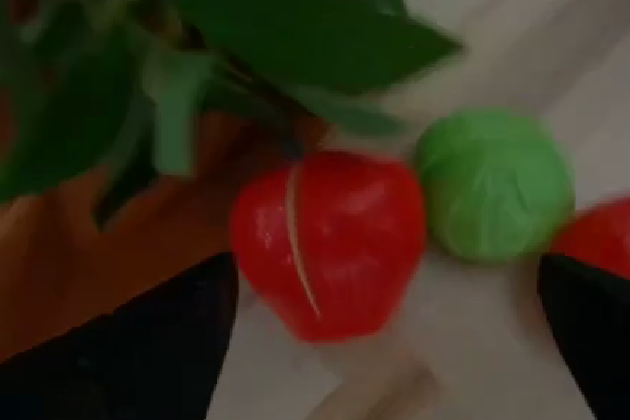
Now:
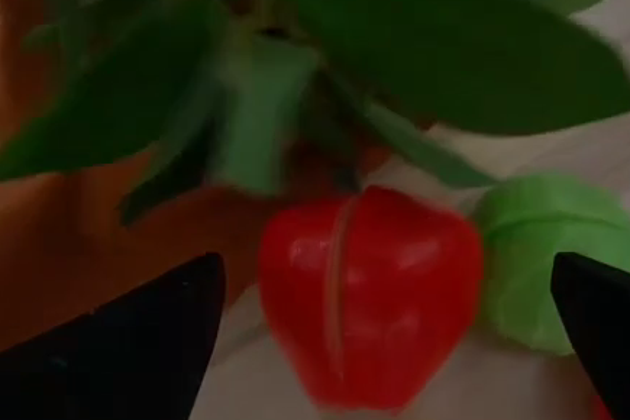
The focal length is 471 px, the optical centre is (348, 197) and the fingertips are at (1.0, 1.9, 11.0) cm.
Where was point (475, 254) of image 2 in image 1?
[415, 192]
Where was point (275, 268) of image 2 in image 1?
[246, 237]
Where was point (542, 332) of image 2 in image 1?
[486, 243]
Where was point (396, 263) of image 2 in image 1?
[347, 213]
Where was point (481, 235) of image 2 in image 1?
[418, 174]
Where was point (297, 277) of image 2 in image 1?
[266, 241]
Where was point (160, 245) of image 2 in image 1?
[144, 239]
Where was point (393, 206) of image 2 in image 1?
[333, 165]
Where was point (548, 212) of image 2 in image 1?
[471, 144]
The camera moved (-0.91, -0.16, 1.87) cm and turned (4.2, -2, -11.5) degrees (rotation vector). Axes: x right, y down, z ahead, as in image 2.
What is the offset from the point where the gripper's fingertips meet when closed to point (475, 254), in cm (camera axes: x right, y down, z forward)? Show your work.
Same point in image 1: (415, 192)
Lens distortion: small
With the camera's turn undone = (415, 192) rotated by (-4.2, 2, 11.5) degrees = (428, 242)
Parallax in x = 428 − 475 = -47 px
Pixels from centre = 428 − 348 = 80 px
Depth = (focal length × move right − pixels from centre × move ahead) / parallax = (471 × (-0.91) − 80 × 1.87) / (-47) = (-428.61 − 149.6) / (-47) = -578.21 / (-47) = 12.3 cm
Right of the camera = (x − centre x) × depth / focal length = (475 − 348) × 12.3 / 471 = 3.3 cm
Down from the camera = (y − centre y) × depth / focal length = (254 − 197) × 12.3 / 471 = 1.5 cm
From the fingertips = (right, down, depth) − fingertips = (3.3, 1.5, 12.3) − (1.0, 1.9, 11.0) = (2.3, -0.4, 1.3) cm
Would closing now pinch that exact spot? maybe
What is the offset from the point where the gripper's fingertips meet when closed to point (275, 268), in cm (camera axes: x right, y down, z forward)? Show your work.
Same point in image 1: (246, 237)
Lens distortion: small
With the camera's turn undone = (246, 237) rotated by (-4.2, 2, 11.5) degrees = (253, 252)
Parallax in x = 253 − 275 = -22 px
Pixels from centre = 253 − 348 = -95 px
Depth = (focal length × move right − pixels from centre × move ahead) / parallax = (471 × (-0.91) − (-95) × 1.87) / (-22) = (-428.61 − (-177.65)) / (-22) = -250.96 / (-22) = 11.4 cm
Right of the camera = (x − centre x) × depth / focal length = (275 − 348) × 11.4 / 471 = -1.8 cm
Down from the camera = (y − centre y) × depth / focal length = (268 − 197) × 11.4 / 471 = 1.7 cm
From the fingertips = (right, down, depth) − fingertips = (-1.8, 1.7, 11.4) − (1.0, 1.9, 11.0) = (-2.8, -0.2, 0.4) cm
Would closing now pinch that exact spot? maybe
